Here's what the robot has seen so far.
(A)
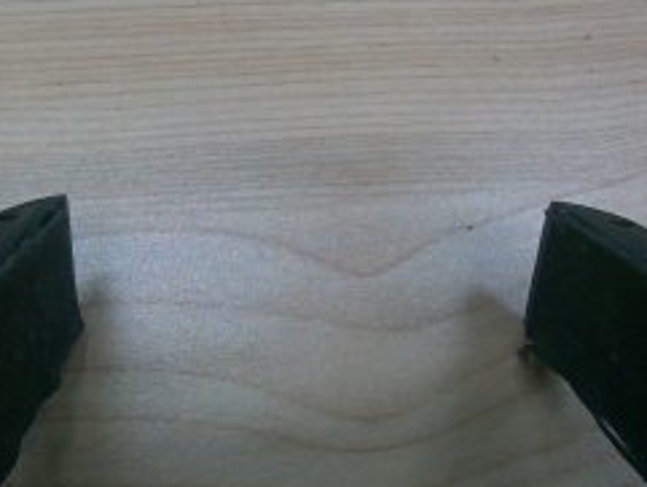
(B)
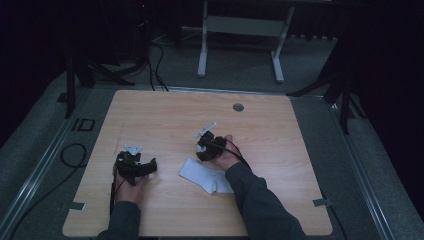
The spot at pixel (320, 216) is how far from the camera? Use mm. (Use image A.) 118 mm.
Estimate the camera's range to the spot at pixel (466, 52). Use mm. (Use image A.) Depth: 133 mm.
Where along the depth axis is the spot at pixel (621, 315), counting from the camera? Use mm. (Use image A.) It's about 80 mm away.
